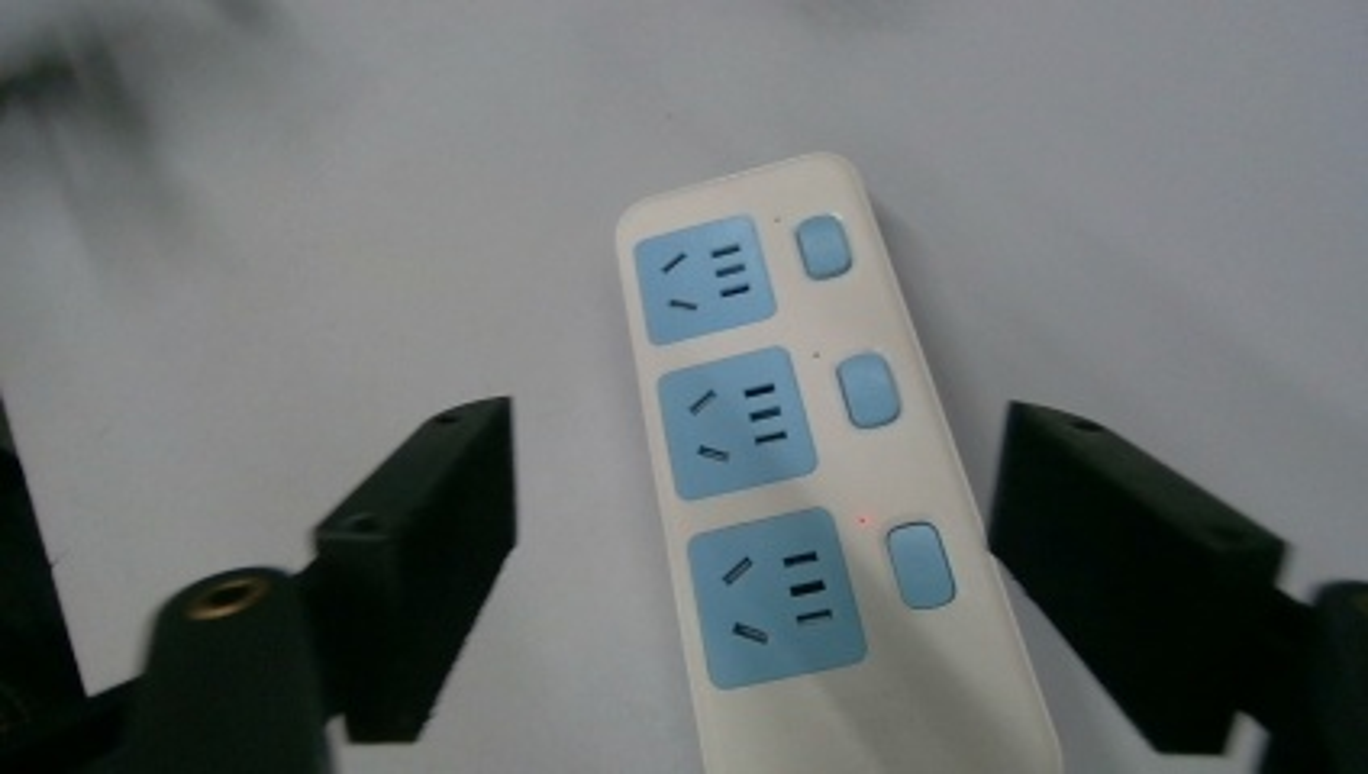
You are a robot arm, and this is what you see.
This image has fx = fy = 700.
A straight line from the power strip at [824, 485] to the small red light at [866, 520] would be 1.2 cm long.
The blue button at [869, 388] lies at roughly 16.7 cm from the camera.
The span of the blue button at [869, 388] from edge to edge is 1.3 cm.
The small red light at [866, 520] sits 15.6 cm from the camera.
